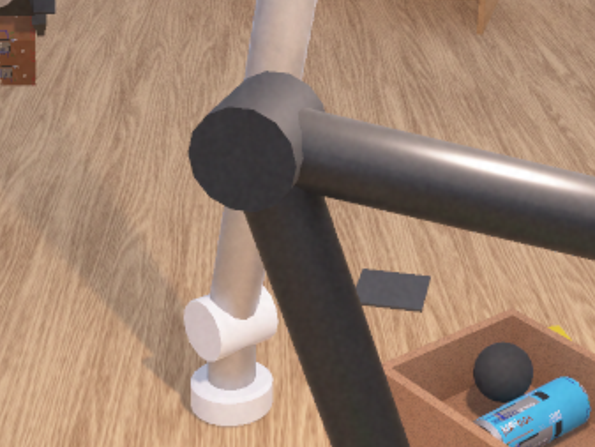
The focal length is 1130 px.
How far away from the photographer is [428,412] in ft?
3.520

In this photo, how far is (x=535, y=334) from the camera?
1.197 metres

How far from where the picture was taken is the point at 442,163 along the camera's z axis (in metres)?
0.615

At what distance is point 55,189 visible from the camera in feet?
5.551

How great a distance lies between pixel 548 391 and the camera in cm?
112.0

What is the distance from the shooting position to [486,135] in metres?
1.933

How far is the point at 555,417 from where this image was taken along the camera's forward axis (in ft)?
3.609

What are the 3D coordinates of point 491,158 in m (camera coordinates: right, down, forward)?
(0.108, -0.036, 0.620)

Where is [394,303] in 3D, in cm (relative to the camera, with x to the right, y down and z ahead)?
(12.0, 9.8, 138.7)

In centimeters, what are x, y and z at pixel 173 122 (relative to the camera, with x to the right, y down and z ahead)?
(-20.9, -17.2, 195.5)

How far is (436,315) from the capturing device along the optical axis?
1368mm

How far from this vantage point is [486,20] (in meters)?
2.542
